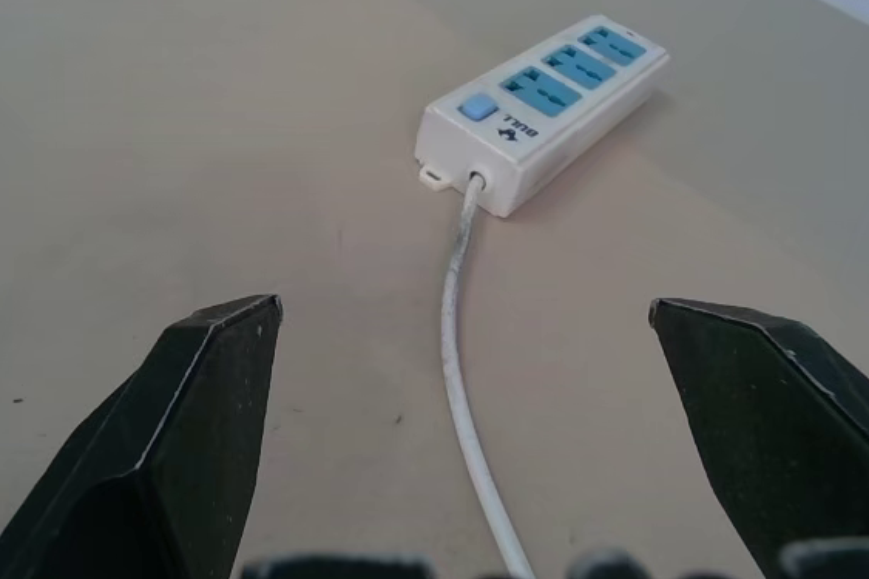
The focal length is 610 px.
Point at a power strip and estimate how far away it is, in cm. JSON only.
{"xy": [516, 124], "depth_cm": 27.5}
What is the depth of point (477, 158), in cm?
27.1
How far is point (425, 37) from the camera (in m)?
0.386
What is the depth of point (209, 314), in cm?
8.8
